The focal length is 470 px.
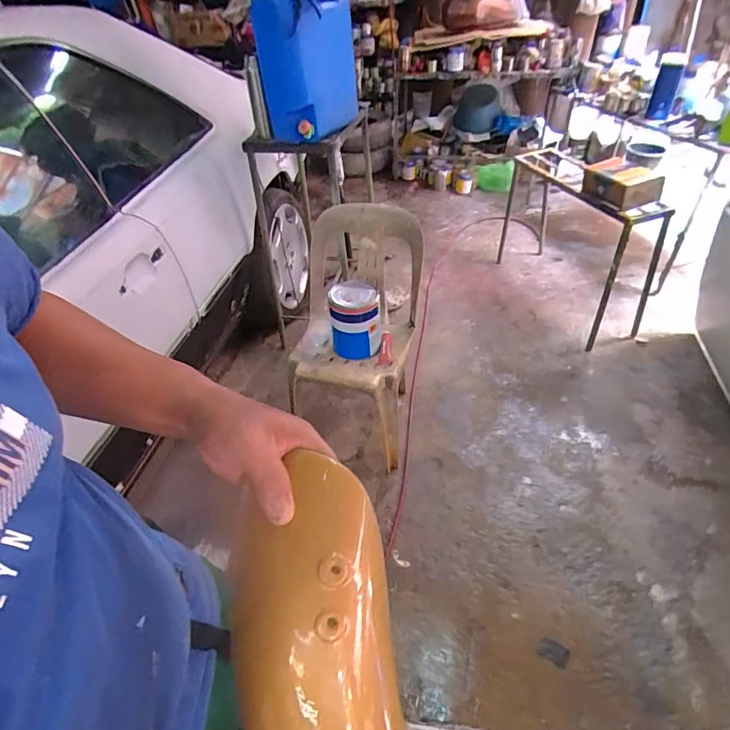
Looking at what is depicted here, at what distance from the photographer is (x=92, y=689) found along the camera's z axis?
0.298 meters

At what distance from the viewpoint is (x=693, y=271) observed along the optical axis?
2182 mm

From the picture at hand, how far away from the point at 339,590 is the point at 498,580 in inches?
46.58

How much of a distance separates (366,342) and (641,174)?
1274 millimetres

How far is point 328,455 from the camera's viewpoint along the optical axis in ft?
1.130

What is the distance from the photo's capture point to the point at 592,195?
177.4cm

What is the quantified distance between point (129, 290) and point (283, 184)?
41.40 inches

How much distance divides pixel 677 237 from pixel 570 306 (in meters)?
0.551

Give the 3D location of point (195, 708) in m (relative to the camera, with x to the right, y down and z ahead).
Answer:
(-0.171, 0.348, 0.475)

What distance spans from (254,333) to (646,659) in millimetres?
1786

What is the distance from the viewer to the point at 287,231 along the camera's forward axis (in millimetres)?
2174

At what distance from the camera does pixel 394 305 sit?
2.250 metres

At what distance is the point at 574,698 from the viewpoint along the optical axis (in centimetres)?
109.9

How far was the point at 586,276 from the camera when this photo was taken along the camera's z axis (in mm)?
2356

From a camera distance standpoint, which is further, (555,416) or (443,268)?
(443,268)

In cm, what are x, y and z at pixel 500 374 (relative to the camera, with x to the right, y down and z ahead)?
(54.8, 3.8, 189.9)

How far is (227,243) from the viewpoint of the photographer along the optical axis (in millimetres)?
1819

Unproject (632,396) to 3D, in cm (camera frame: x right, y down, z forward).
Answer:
(99.9, 11.9, 175.2)

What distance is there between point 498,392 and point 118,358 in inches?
64.07

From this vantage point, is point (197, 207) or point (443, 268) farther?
point (443, 268)

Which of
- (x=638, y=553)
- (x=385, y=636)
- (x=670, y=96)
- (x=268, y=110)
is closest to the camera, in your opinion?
(x=385, y=636)

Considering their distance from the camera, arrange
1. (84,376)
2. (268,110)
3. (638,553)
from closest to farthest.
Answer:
(84,376) → (638,553) → (268,110)

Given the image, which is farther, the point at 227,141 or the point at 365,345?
the point at 227,141
